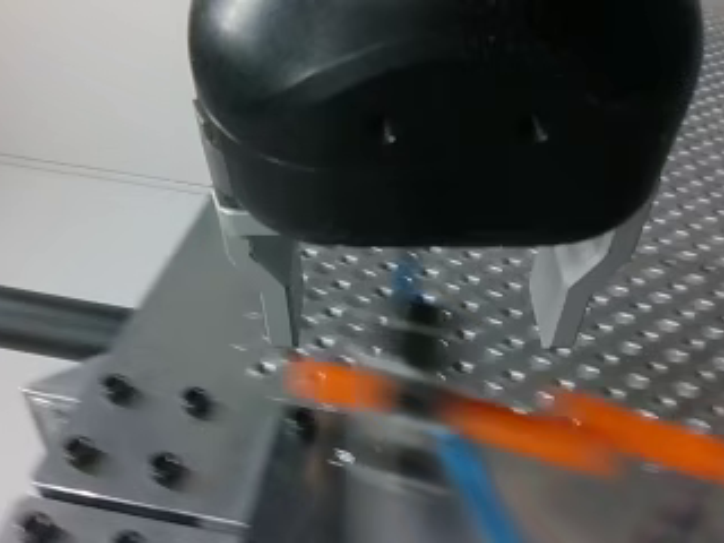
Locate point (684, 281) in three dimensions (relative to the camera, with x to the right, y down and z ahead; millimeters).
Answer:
(161, 5, 343)

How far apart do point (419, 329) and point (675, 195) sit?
0.206 meters

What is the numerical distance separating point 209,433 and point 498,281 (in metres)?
0.157

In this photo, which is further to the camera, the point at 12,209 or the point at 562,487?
the point at 12,209

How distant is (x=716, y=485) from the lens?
0.810ft

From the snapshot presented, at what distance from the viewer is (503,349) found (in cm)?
29.6

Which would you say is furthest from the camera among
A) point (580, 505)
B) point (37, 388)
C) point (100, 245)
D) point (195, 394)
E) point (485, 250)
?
point (100, 245)

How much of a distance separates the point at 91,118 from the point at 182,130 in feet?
0.702

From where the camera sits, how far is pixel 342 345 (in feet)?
0.953

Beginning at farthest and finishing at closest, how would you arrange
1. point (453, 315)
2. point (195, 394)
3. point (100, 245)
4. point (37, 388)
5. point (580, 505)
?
point (100, 245)
point (453, 315)
point (37, 388)
point (195, 394)
point (580, 505)

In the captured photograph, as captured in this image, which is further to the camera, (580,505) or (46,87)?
(46,87)

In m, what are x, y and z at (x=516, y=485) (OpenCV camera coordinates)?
(0.055, 0.075, 0.241)

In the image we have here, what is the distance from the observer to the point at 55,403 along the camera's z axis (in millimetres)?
280

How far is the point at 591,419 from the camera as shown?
26.8 centimetres

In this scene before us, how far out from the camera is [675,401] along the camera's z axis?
27.9 cm

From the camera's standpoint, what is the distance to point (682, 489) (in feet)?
0.801

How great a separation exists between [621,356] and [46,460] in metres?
0.230

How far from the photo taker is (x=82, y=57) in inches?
58.43

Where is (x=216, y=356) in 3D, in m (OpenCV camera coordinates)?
(-0.059, 0.035, 0.280)

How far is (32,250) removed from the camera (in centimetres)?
146.7

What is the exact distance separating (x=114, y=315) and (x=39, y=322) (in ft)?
0.112

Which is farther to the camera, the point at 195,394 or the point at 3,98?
the point at 3,98

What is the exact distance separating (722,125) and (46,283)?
1.267m
